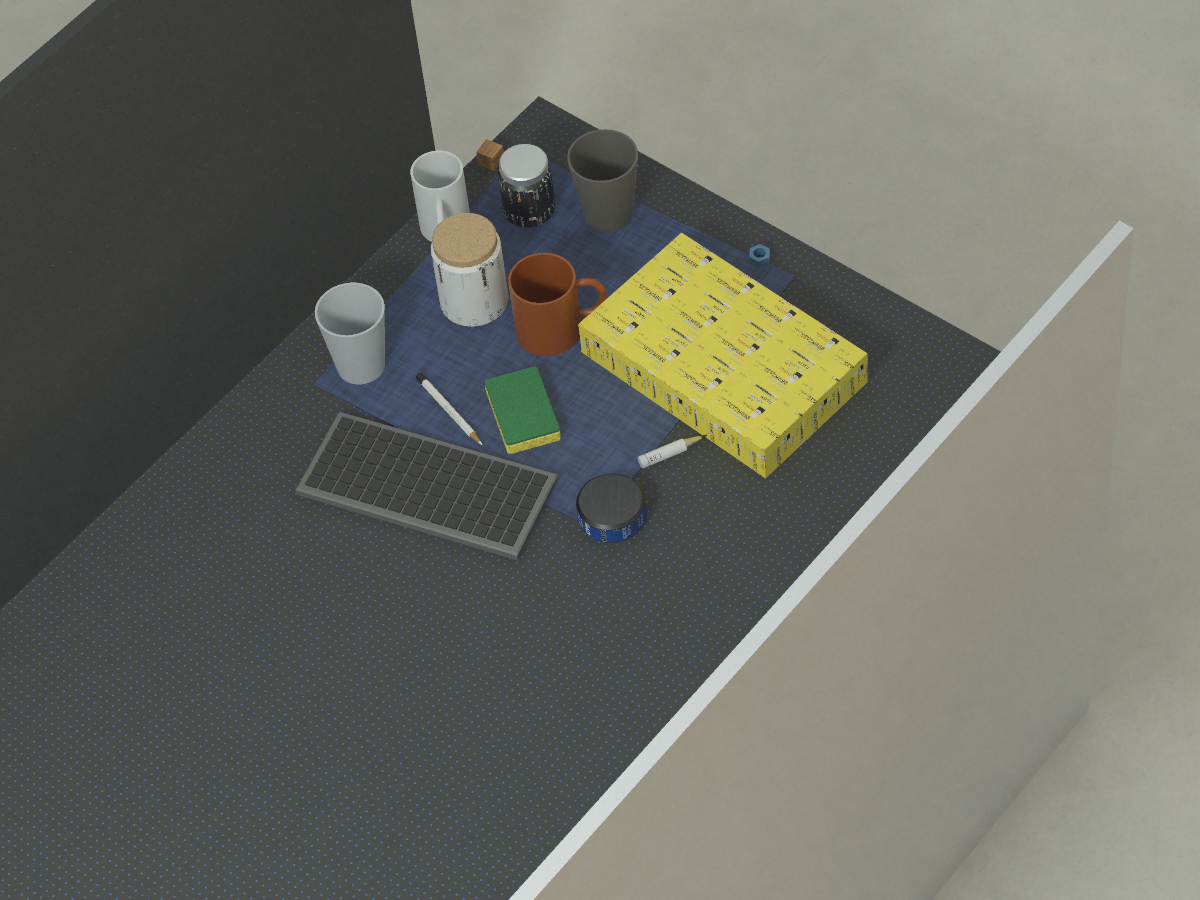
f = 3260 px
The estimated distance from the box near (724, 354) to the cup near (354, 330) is 1.6 feet.
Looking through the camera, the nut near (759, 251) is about 13.9 feet away.
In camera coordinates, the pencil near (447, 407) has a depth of 13.5 feet.
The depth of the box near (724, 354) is 13.4 feet.
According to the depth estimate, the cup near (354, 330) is 13.7 feet from the camera.
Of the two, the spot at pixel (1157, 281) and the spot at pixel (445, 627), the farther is the spot at pixel (1157, 281).
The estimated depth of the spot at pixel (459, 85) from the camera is 17.8 feet.
